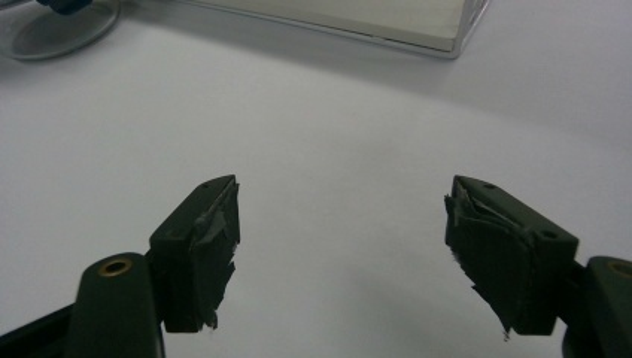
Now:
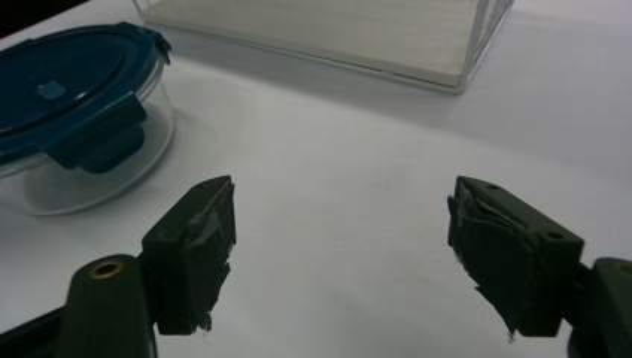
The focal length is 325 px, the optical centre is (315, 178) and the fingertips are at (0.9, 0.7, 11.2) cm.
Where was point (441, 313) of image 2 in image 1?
[436, 292]
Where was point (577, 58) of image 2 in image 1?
[581, 18]
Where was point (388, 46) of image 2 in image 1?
[378, 9]
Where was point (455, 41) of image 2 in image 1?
[450, 1]
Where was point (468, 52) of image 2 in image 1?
[464, 13]
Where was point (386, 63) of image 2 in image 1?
[376, 26]
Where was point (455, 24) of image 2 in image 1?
out of view
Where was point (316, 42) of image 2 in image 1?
[302, 6]
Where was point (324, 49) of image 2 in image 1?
[310, 14]
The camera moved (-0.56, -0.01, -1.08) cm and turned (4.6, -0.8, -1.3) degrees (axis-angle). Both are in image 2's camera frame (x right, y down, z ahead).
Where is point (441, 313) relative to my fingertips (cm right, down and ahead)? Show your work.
In image 1: (436, 292)
Lens distortion: small, but the parallax is too slight for a reliable depth
Estimated depth ≈ 14.9 cm
Right of the camera = (x − centre x) × depth / focal length = (441 − 315) × 14.9 / 325 = 5.8 cm
Down from the camera = (y − centre y) × depth / focal length = (313 − 178) × 14.9 / 325 = 6.2 cm
Offset = (right, down, depth) − fingertips = (5.8, 6.2, 14.9) − (0.9, 0.7, 11.2) = (4.9, 5.5, 3.7) cm
Would closing now pinch that exact spot? no
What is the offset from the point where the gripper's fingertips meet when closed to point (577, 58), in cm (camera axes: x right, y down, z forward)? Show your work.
In image 1: (581, 18)
Lens distortion: small
Corrected for the turn = (581, 18) rotated by (-4.6, 0.8, 1.3) degrees = (582, 54)
Disparity in x = 582 − 577 = 5 px, too small to triangulate
Estimated depth ≈ 25.8 cm
Right of the camera ≈ 21.0 cm
Down from the camera ≈ -9.6 cm
Offset = (right, down, depth) − fingertips = (21.0, -9.6, 25.8) − (0.9, 0.7, 11.2) = (20.1, -10.3, 14.6) cm
Would closing now pinch that exact spot? no
